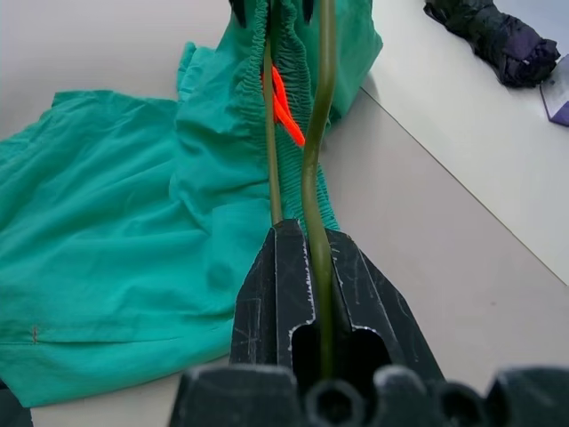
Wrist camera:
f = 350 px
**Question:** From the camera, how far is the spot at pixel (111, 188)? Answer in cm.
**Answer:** Roughly 26.3 cm

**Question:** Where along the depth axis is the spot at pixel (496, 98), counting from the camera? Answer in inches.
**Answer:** Roughly 18.3 in

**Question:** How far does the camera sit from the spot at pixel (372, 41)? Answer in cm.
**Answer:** Roughly 34.7 cm

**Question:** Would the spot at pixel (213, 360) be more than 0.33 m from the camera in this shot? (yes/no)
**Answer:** No

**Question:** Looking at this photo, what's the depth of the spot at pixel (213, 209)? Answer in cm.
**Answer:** Roughly 24.9 cm

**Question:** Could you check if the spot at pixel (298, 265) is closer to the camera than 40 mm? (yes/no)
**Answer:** No

